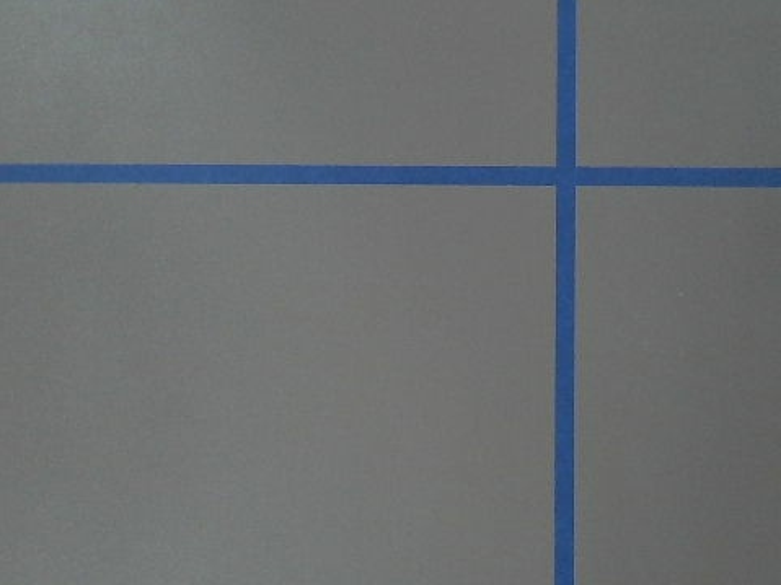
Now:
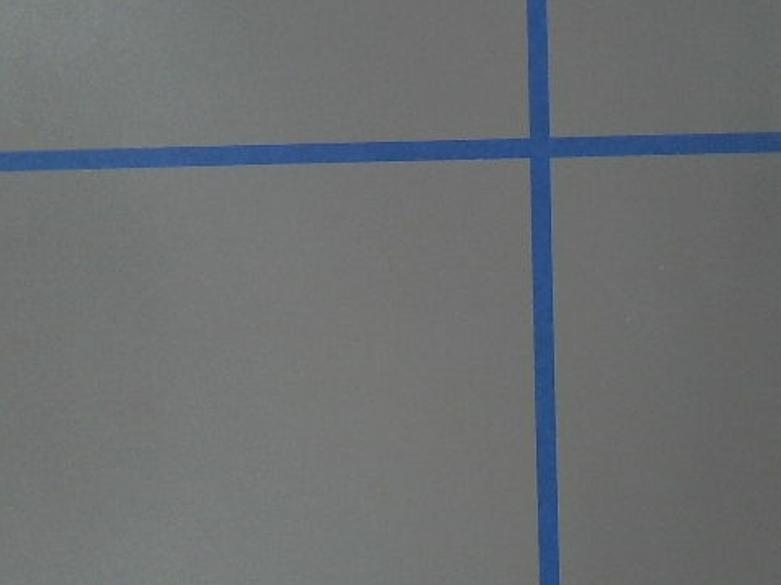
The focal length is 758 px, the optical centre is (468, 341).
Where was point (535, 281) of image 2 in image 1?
[558, 303]
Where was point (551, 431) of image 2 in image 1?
[570, 448]
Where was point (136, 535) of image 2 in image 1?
[163, 538]
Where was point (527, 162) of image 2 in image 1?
[553, 189]
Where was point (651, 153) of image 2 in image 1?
[672, 184]
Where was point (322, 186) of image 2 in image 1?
[355, 206]
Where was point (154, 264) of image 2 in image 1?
[191, 276]
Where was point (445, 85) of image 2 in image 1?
[477, 113]
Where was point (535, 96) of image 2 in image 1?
[563, 127]
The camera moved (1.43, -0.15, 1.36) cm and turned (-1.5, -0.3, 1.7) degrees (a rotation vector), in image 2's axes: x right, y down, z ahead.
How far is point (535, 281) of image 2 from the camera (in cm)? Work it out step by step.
Same point in image 1: (558, 303)
Lens distortion: small
With the camera's turn undone = (558, 303) rotated by (1.5, 0.3, -1.7) degrees = (561, 280)
Shift in x = 561 - 535 = 26 px
Pixels from centre = 561 - 468 = 93 px
Depth = (focal length × move right - pixels from centre × move ahead) / shift = (758 × 1.43 - 93 × 1.36) / 26 = (1083.94 - 126.48) / 26 = 957.46 / 26 = 36.8 cm
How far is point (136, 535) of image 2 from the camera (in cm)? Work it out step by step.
Same point in image 1: (163, 538)
Lens distortion: small
With the camera's turn undone = (163, 538) rotated by (1.5, 0.3, -1.7) degrees = (175, 525)
Shift in x = 175 - 136 = 39 px
Pixels from centre = 175 - 468 = -293 px
Depth = (focal length × move right - pixels from centre × move ahead) / shift = (758 × 1.43 - (-293) × 1.36) / 39 = (1083.94 - (-398.48)) / 39 = 1482.42 / 39 = 38.0 cm
